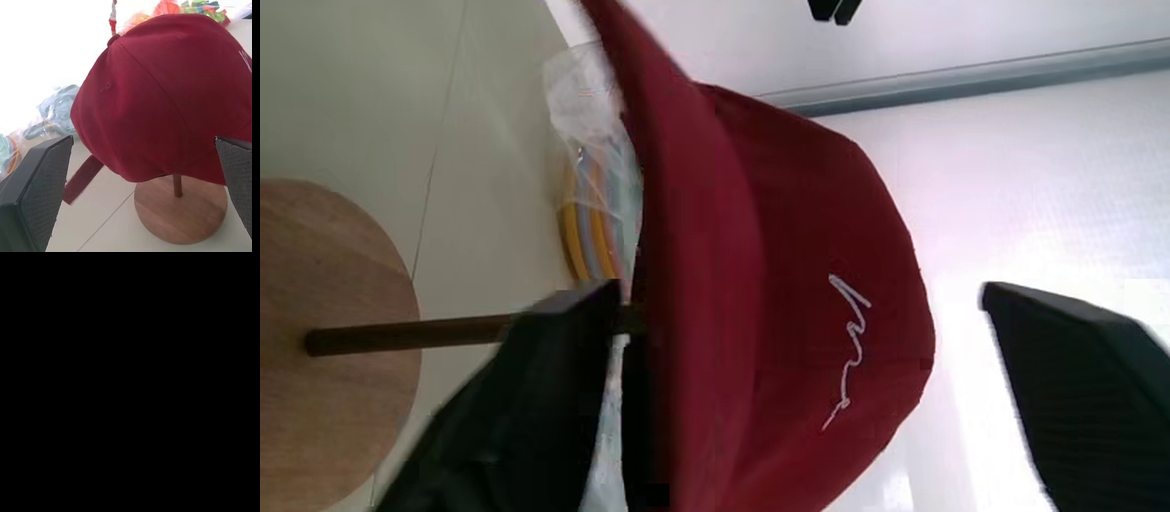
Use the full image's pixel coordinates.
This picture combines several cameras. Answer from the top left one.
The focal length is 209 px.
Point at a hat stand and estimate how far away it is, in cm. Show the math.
Position in the image: (180, 211)
Edge pixels: (134, 201), (224, 219)
Size in pixels = √((224 − 134)² + (219 − 201)²) = 92 px
Physical size ≈ 12.8 cm
Depth = focal length × physical size ÷ size in pixels = 209 × 12.8 ÷ 92 = 29.1 cm
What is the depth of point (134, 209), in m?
0.322
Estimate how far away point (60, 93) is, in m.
0.511
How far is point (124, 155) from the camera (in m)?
0.139
